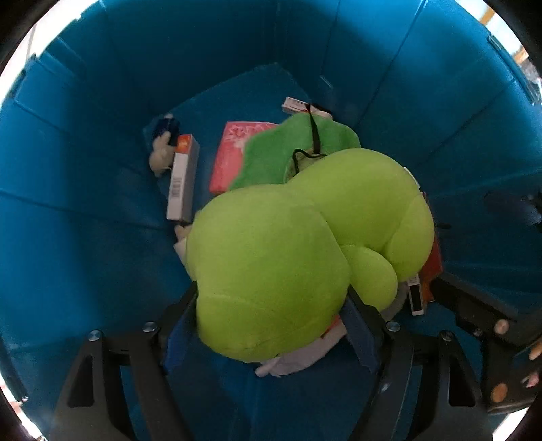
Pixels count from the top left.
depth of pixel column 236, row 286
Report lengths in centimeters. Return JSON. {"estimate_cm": 7.6}
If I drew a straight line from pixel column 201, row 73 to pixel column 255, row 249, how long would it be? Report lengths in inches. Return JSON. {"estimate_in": 13.8}
